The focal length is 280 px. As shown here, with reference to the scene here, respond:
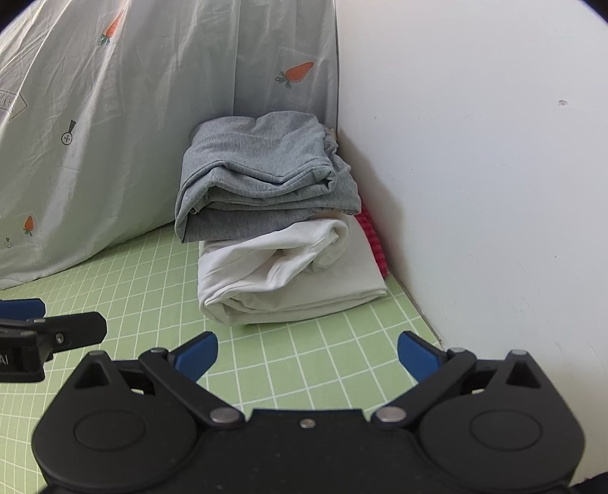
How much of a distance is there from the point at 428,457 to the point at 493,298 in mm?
226

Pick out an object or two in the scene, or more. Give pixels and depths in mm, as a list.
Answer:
- white wall (494, 189): 194 mm
- grey garment (262, 178): 319 mm
- green grid mat (312, 360): 326 mm

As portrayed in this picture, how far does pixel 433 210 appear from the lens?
0.291 m

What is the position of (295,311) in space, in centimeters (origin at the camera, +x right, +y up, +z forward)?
(-2.0, -5.9, 36.3)

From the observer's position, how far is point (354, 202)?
0.349 m

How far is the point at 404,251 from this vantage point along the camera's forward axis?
1.223 feet

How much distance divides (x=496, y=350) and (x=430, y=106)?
25.1cm

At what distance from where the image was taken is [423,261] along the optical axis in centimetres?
33.2

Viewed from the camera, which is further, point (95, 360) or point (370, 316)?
point (370, 316)

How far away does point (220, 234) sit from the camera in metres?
0.330

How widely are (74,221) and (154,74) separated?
349 mm

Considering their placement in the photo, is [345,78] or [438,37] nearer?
[438,37]

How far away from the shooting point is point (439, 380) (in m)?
0.068

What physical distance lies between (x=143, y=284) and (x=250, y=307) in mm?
259

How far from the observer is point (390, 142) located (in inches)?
13.29

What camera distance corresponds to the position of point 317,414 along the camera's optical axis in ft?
0.187

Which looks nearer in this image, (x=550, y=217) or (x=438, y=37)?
(x=550, y=217)

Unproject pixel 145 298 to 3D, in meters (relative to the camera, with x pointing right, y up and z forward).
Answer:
(-0.284, -0.056, 0.423)
